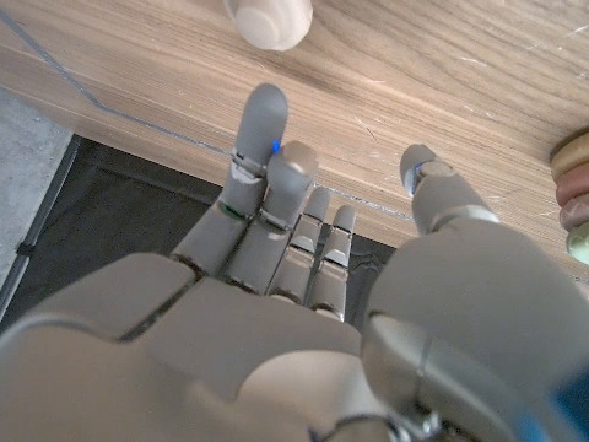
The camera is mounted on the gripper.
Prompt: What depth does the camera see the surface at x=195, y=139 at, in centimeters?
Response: Roughly 43.2 centimeters

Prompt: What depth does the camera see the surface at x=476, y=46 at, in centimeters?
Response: Roughly 14.8 centimeters

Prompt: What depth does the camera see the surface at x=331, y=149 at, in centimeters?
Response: Roughly 31.6 centimeters

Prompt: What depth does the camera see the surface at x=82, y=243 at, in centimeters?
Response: Roughly 65.9 centimeters

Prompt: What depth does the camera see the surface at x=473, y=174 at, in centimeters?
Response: Roughly 26.5 centimeters

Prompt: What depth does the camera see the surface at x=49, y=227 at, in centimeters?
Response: Roughly 66.5 centimeters

